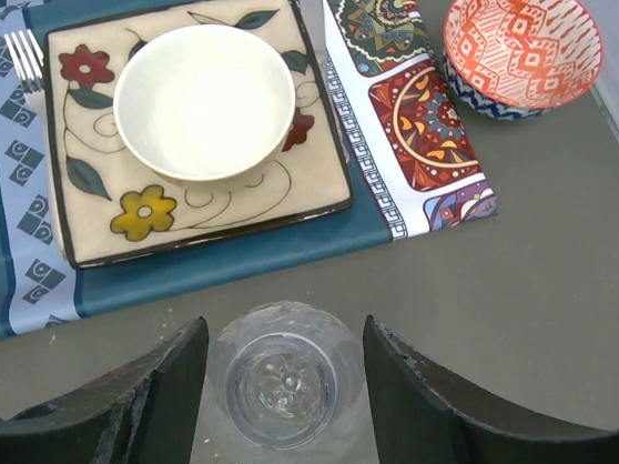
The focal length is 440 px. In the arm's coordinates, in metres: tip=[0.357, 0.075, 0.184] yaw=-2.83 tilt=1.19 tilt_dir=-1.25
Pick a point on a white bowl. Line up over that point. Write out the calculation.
White bowl: pixel (204, 104)
Where the gripper would land: (293, 371)
Error right in the image ≈ -0.063 m
Error up in the image ≈ 0.177 m
Image right, in the arm's axes = (cos(yaw), sin(yaw)) = (cos(-2.83), sin(-2.83)) = (-0.952, -0.307)
Image up, in the arm's axes = (-sin(yaw), cos(yaw)) = (0.307, -0.952)
Move = error right × image right + error up × image up = -0.063 × (-0.952, -0.307) + 0.177 × (0.307, -0.952) = (0.114, -0.149) m
New position = tip + move = (0.357, 0.075) + (0.114, -0.149) = (0.471, -0.074) m
Length of the move = √(0.114² + (-0.149)²) = 0.188 m
Lined up before moving (within 0.02 m)? 0.188 ≥ 0.02, so no
